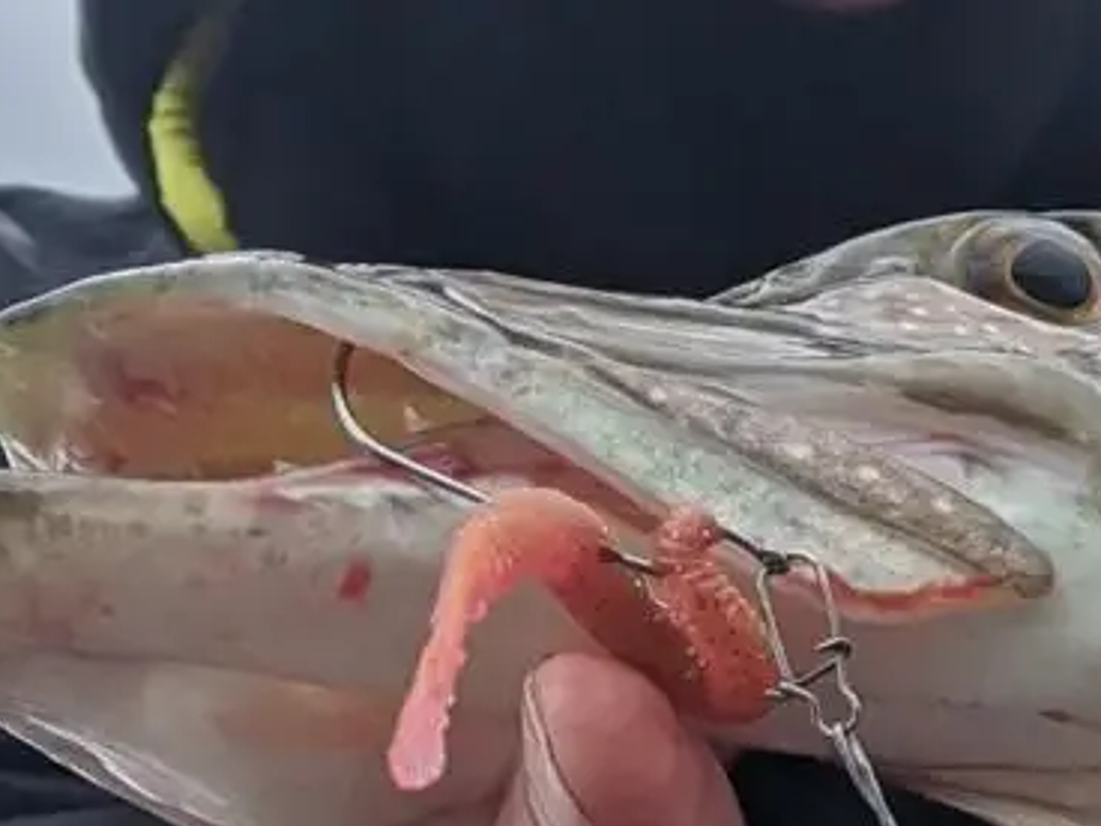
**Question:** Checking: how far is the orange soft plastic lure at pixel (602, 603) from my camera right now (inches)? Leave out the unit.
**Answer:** 15.2

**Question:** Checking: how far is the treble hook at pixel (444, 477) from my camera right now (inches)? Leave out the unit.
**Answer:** 15.0

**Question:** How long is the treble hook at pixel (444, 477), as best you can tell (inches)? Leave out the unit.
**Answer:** 1.8

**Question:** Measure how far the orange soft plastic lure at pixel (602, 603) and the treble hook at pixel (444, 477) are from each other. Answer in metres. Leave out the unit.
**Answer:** 0.020

